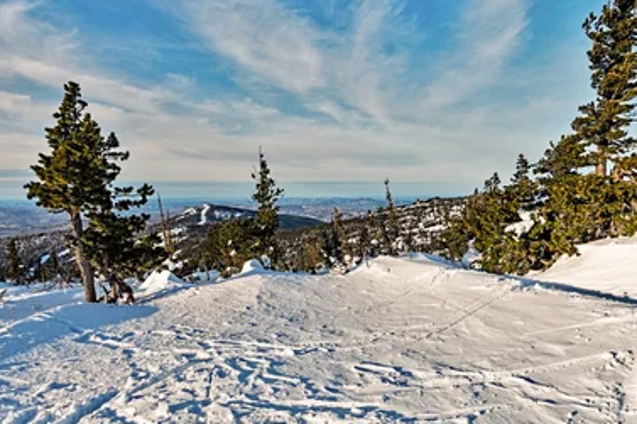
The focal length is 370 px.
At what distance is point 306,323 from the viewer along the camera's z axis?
876cm

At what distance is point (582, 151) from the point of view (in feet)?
61.6

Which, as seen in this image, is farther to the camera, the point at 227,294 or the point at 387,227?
the point at 387,227

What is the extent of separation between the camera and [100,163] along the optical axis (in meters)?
16.0

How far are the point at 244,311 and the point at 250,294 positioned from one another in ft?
5.63

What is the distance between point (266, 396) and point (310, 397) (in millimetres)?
607

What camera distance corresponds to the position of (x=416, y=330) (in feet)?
25.1

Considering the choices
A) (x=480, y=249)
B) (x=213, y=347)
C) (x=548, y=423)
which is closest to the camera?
(x=548, y=423)

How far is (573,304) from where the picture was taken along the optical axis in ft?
27.4

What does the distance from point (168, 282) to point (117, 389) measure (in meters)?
14.3

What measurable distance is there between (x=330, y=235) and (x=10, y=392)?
5866cm

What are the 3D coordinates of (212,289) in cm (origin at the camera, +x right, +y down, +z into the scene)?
(-375, 276, 1243)

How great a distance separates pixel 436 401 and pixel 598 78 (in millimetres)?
20805

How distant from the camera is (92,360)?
630 centimetres

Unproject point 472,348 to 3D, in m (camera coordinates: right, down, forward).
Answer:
(2.62, 2.40, 6.37)

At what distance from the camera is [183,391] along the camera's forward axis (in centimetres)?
506

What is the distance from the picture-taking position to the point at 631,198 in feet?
56.1

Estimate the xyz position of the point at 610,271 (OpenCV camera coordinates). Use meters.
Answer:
(10.24, 2.16, 13.30)

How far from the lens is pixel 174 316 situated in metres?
9.61

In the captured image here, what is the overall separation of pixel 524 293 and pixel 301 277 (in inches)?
291

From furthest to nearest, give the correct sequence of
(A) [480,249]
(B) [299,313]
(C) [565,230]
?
(A) [480,249] → (C) [565,230] → (B) [299,313]

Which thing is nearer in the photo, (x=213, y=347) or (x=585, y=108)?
(x=213, y=347)

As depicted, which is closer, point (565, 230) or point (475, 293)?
point (475, 293)
